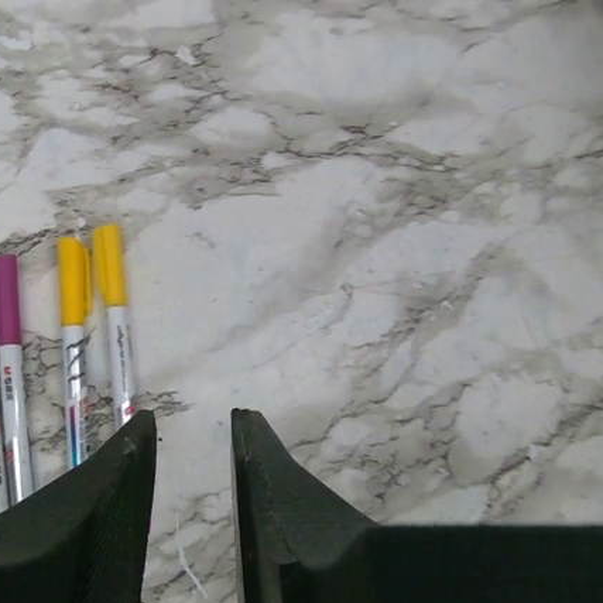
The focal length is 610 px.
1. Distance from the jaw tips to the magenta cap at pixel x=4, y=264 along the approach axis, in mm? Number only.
124
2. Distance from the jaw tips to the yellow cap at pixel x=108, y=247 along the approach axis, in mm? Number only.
139
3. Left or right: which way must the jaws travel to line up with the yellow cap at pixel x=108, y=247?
left
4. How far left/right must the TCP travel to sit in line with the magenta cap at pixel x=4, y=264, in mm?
left 91
